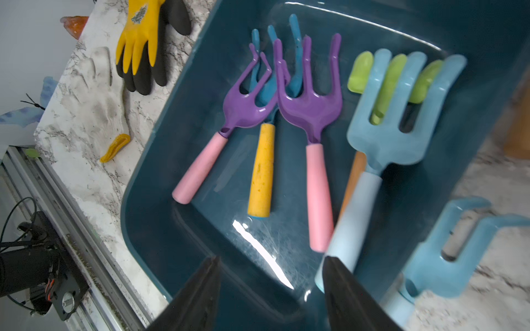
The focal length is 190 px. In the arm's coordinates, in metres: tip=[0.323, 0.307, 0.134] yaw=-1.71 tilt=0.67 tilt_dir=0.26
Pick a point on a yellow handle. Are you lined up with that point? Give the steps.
Yellow handle: at (264, 162)
Spot straight below the gripper: (299, 227)
Error right in the image ≈ -0.036 m
Error up in the image ≈ 0.068 m
Image right, in the arm's axes = (cos(yaw), sin(yaw)) = (cos(-1.71), sin(-1.71)) = (-0.139, -0.990)
Image up, in the arm's axes = (-sin(yaw), cos(yaw)) = (0.990, -0.139)
Move = error right × image right + error up × image up = -0.036 × (-0.139, -0.990) + 0.068 × (0.990, -0.139) = (0.072, 0.026) m
Target = tip + move = (0.323, 0.307) + (0.072, 0.026) = (0.395, 0.333) m
Distance to move = √(0.072² + 0.026²) = 0.077 m
Lined up (within 0.02 m)? 0.077 ≥ 0.02, so no
